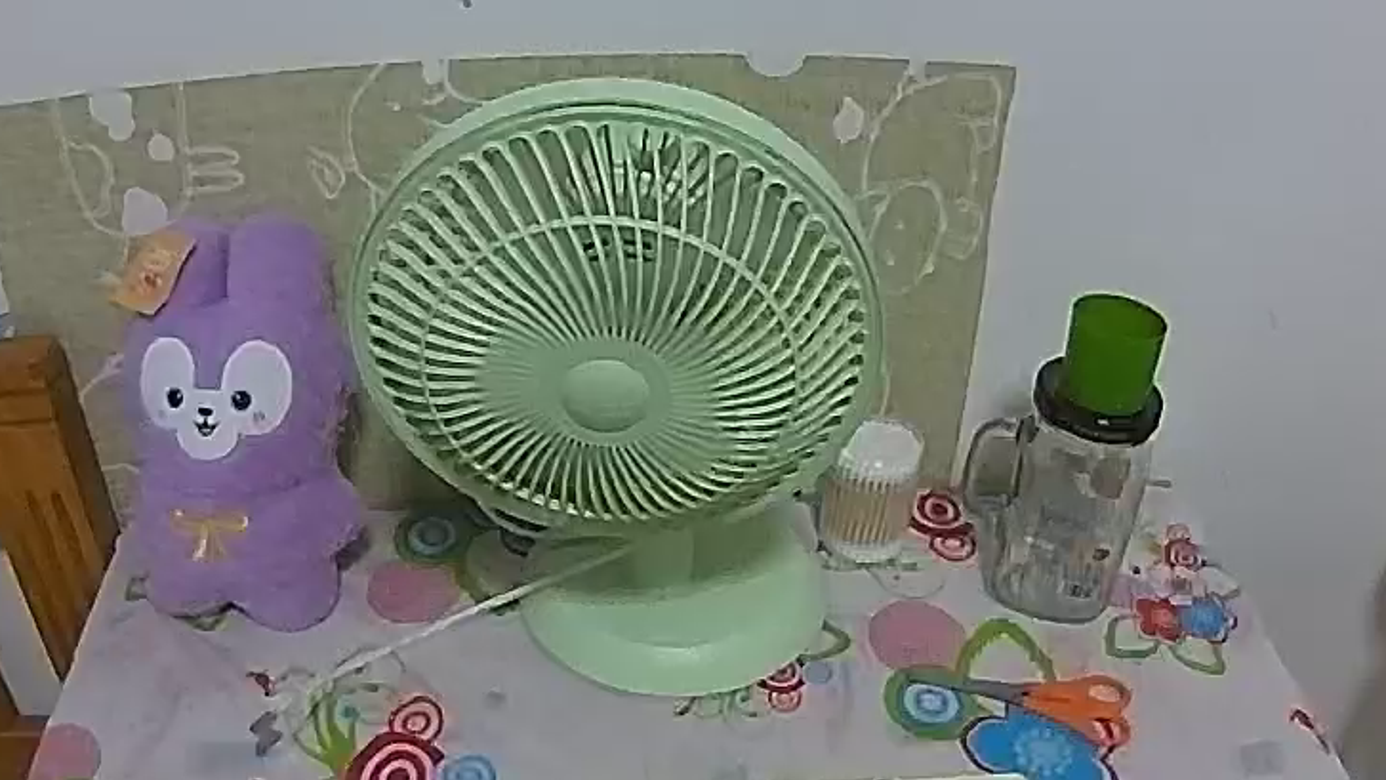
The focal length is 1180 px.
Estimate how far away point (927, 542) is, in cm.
71.5
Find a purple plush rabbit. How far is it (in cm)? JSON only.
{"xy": [233, 437], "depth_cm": 59.9}
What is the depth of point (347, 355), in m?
0.63
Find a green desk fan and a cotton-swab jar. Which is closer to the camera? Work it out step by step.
Green desk fan: at (624, 390), depth ≈ 45.2 cm
Cotton-swab jar: at (876, 494), depth ≈ 67.3 cm
Comparison: 45.2 < 67.3
Answer: green desk fan
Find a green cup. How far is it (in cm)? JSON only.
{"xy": [1116, 359], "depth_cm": 56.2}
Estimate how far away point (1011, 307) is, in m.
0.70
